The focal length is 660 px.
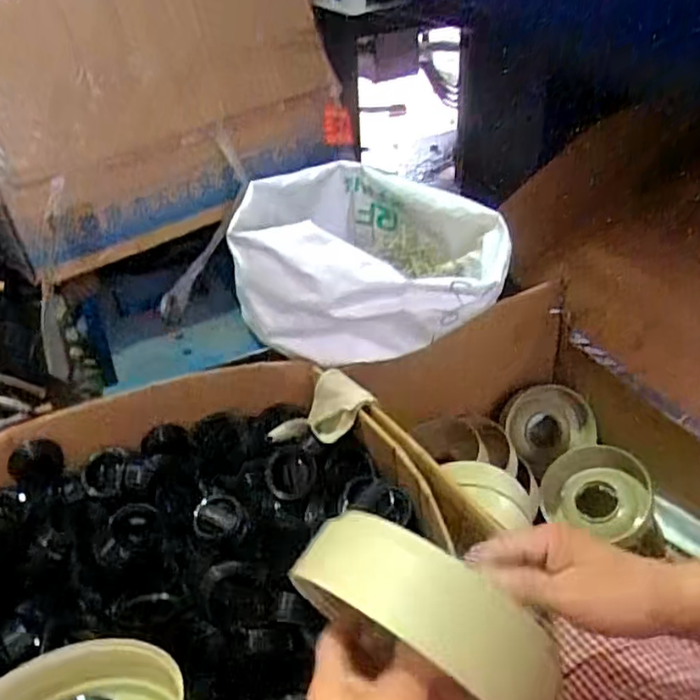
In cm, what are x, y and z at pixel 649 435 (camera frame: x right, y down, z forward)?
(51.6, 14.7, 114.4)

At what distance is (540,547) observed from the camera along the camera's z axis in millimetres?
418

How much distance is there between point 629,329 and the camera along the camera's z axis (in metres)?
1.12

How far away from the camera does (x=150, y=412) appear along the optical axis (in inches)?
37.89

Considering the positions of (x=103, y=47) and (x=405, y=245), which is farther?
(x=405, y=245)

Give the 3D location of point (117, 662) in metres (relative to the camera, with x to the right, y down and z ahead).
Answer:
(-0.191, 0.256, 0.545)

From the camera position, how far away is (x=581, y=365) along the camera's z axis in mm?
1161

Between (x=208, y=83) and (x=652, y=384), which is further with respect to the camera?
(x=652, y=384)

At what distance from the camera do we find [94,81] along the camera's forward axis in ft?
3.02

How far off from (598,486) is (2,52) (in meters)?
1.07

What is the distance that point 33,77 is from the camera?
92.1cm

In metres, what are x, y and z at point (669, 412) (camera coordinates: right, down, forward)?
(0.549, 0.107, 1.141)

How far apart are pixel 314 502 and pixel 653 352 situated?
2.170 feet

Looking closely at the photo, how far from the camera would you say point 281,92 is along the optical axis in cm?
100.6

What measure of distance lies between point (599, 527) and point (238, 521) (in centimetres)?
56.5

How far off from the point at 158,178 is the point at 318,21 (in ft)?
1.20

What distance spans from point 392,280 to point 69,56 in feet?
1.72

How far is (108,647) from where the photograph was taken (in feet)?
1.79

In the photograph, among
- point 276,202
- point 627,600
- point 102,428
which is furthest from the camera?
point 276,202

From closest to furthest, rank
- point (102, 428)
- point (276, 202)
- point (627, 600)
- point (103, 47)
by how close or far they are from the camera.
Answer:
point (627, 600)
point (103, 47)
point (102, 428)
point (276, 202)

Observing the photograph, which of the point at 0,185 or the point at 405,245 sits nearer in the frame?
the point at 0,185

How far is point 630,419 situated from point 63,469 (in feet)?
2.99

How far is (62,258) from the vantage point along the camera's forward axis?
990 mm
